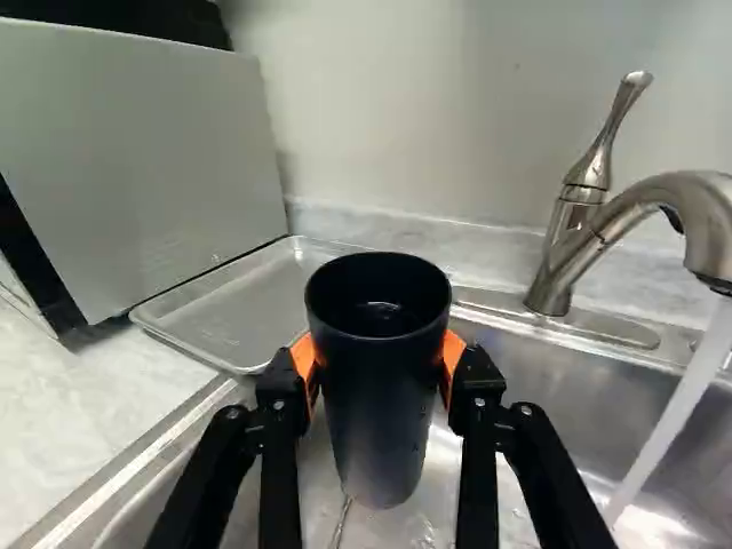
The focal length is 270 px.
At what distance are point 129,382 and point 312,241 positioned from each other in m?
0.373

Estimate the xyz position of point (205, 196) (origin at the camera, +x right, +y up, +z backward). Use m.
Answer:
(-0.254, 0.132, -0.405)

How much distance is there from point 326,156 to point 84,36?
340 millimetres

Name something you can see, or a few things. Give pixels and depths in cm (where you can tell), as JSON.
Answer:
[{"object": "shallow metal tray", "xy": [235, 315], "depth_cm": 38.7}, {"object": "microwave", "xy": [150, 160], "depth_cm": 32.9}, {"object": "dark cup", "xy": [383, 400]}, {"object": "faucet", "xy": [563, 253], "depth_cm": 30.6}, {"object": "sink", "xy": [538, 383], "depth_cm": 36.8}]

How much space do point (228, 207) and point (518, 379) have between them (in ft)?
1.680

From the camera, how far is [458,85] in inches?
15.45

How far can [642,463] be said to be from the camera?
17.3 centimetres

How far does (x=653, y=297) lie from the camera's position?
1.242 ft

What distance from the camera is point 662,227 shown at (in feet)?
1.196

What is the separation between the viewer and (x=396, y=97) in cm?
43.4

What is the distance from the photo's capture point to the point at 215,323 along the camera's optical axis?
369 mm

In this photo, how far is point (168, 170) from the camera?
0.352 m

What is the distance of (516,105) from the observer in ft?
1.231

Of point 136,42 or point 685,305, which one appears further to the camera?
point 685,305

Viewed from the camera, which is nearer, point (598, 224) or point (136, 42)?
point (598, 224)

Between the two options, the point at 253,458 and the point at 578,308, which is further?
the point at 578,308

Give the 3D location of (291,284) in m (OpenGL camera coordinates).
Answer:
(-0.146, 0.001, -0.469)

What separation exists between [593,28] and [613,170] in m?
0.172
